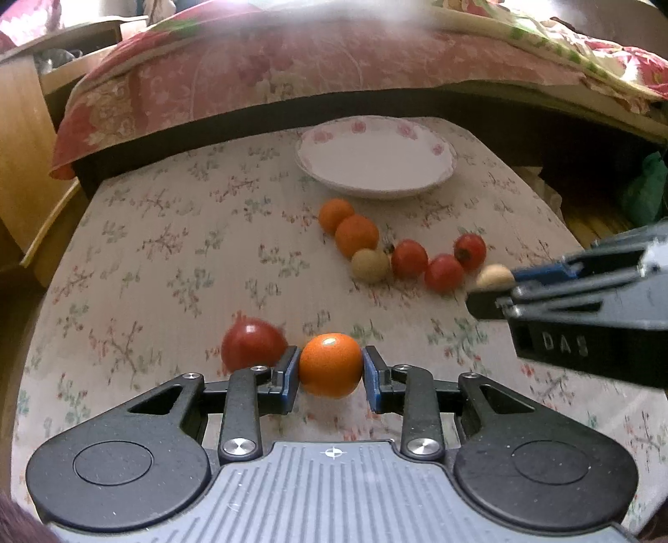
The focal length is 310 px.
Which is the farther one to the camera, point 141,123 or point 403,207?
point 141,123

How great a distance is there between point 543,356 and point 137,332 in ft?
0.87

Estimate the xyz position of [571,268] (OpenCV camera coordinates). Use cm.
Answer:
(12.7, -0.7, 13.1)

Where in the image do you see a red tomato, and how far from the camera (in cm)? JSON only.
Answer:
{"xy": [251, 345], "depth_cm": 17.2}

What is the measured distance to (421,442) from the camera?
0.06m

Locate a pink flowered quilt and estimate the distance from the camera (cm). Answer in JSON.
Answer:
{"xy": [272, 71], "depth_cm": 35.8}

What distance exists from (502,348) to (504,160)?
508mm

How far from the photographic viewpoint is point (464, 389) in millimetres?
90

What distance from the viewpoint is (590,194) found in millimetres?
766

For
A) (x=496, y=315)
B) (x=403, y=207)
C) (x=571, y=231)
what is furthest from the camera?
(x=571, y=231)

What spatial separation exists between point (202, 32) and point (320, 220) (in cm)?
32.9

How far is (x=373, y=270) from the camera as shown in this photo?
234 millimetres

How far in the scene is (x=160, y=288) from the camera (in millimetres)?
246

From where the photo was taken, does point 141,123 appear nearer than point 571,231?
Yes

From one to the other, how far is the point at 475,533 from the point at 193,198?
1.231 feet

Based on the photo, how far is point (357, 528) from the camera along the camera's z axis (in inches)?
1.58

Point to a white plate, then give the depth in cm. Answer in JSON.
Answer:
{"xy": [376, 157], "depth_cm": 35.9}

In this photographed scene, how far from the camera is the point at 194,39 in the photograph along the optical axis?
11.82 inches

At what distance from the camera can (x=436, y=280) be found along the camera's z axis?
0.751ft

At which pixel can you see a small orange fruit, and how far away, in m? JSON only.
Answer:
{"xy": [330, 359], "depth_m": 0.135}

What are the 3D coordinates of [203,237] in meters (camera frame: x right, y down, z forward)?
(-0.128, -0.044, 0.286)
